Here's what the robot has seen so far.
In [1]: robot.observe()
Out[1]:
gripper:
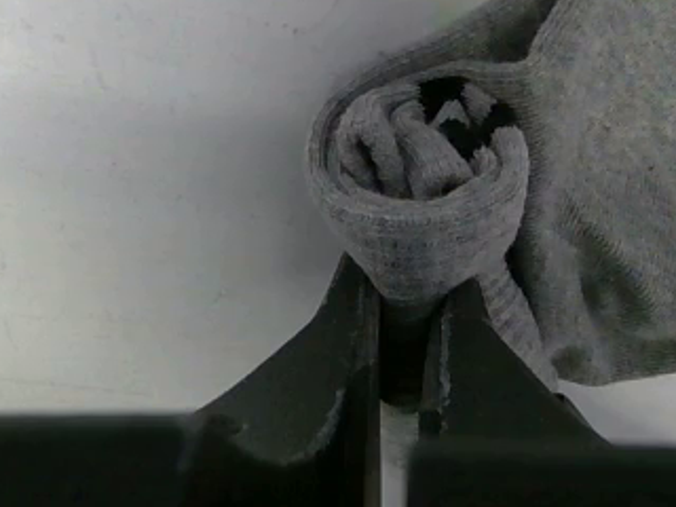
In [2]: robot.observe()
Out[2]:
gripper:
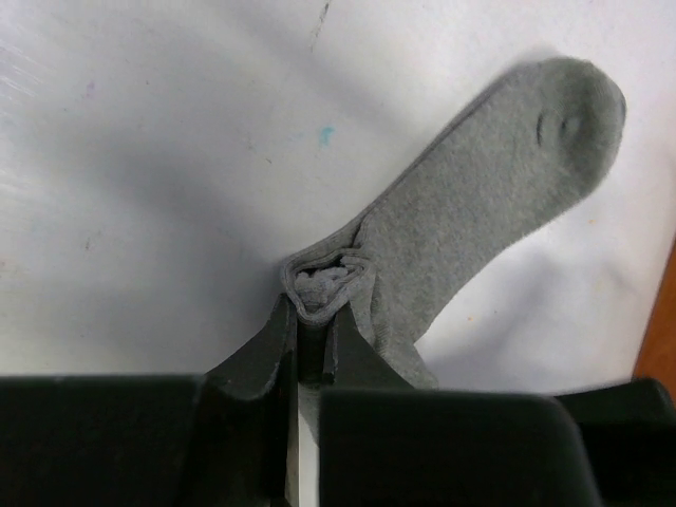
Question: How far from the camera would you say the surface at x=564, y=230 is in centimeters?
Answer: I'd estimate 24.9 cm.

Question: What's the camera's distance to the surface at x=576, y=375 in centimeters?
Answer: About 35.5 cm.

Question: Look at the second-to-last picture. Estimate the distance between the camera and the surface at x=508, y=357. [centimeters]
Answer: Around 9.5 cm.

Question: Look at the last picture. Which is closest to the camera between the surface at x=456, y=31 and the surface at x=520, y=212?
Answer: The surface at x=456, y=31 is in front.

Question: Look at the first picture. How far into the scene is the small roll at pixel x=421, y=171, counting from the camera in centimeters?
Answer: Roughly 13.6 cm from the viewpoint.

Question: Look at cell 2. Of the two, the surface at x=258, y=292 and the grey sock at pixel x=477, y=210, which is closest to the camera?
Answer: The surface at x=258, y=292 is closer to the camera.

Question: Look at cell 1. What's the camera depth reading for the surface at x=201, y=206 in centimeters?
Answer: It's about 15.4 cm away.

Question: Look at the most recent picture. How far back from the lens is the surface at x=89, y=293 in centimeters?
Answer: I'd say 12.2 cm.

